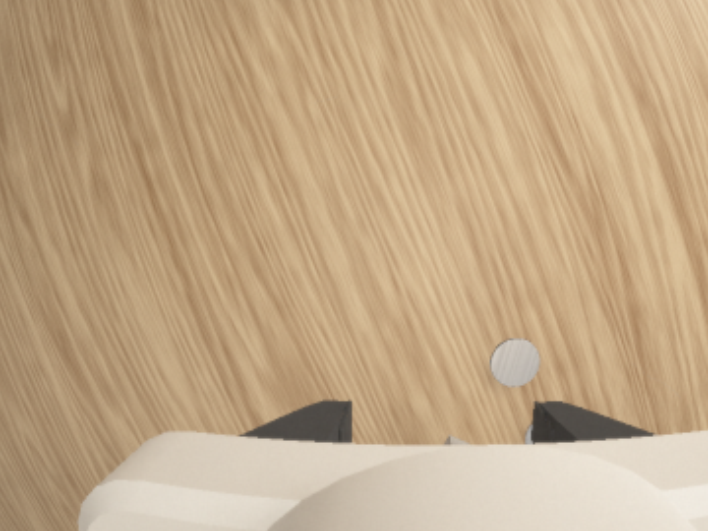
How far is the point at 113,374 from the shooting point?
0.750 ft

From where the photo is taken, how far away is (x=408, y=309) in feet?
0.69

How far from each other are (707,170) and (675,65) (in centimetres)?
4.9

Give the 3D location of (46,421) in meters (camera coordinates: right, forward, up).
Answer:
(-0.166, 0.237, -0.082)

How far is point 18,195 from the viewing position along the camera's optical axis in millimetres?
223

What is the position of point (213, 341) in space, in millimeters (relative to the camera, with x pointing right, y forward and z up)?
(-62, 221, -33)

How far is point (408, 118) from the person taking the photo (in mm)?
202

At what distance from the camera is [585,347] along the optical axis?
206 mm

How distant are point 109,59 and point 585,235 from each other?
0.742 ft

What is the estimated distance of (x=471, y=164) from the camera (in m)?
0.20

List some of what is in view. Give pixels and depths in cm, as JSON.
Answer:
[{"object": "coin", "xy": [514, 362], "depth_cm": 20.8}]

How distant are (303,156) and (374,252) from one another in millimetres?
49

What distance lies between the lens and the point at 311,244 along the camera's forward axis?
21.2 centimetres

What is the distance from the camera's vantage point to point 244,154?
0.21m
